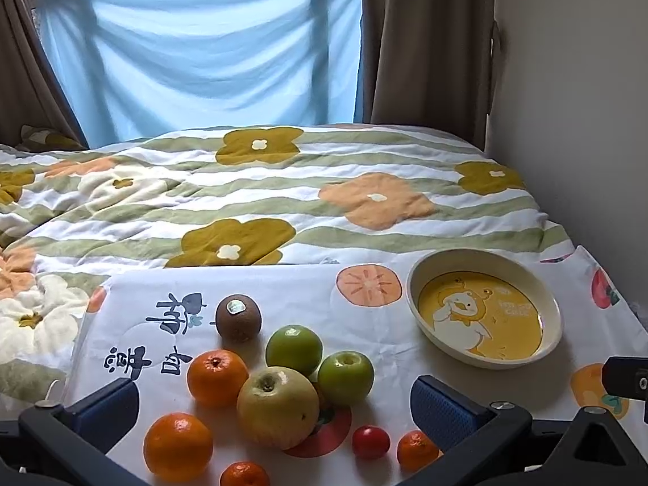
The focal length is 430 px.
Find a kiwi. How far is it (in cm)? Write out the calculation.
Location: (239, 320)
Edges: (238, 294), (238, 341)
Apparent size = 341 − 294 = 47 px
Physical size ≈ 5.1 cm
Depth = focal length × physical size ÷ apparent size = 430 × 5.1 ÷ 47 = 46.7 cm
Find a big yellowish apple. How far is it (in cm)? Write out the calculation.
Location: (276, 402)
Edges: (237, 398), (318, 415)
Apparent size = √((318 − 237)² + (415 − 398)²) = 83 px
Physical size ≈ 6.8 cm
Depth = focal length × physical size ÷ apparent size = 430 × 6.8 ÷ 83 = 35.2 cm
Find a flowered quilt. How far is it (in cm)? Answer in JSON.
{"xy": [8, 233], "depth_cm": 98.7}
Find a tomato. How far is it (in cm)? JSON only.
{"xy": [371, 443], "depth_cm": 33.3}
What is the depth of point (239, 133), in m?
1.364
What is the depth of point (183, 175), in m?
1.196
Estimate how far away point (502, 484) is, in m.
0.061
